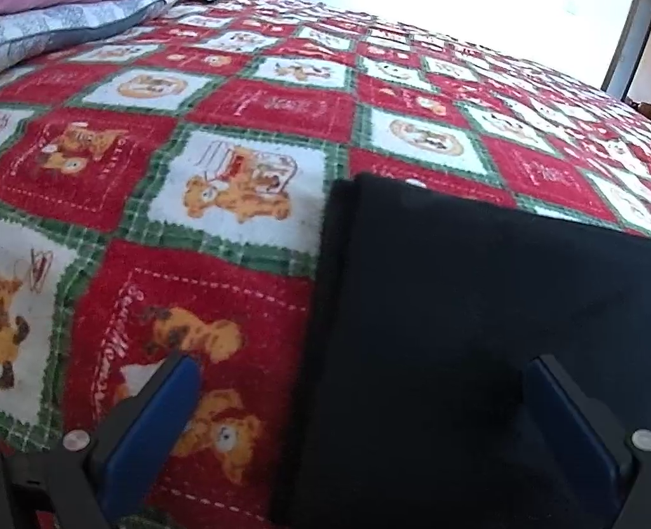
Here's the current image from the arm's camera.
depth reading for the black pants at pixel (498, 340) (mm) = 113
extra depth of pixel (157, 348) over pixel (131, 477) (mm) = 47
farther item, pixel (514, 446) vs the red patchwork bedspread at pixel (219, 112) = red patchwork bedspread at pixel (219, 112)
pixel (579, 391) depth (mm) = 78
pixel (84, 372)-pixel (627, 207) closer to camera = pixel (84, 372)
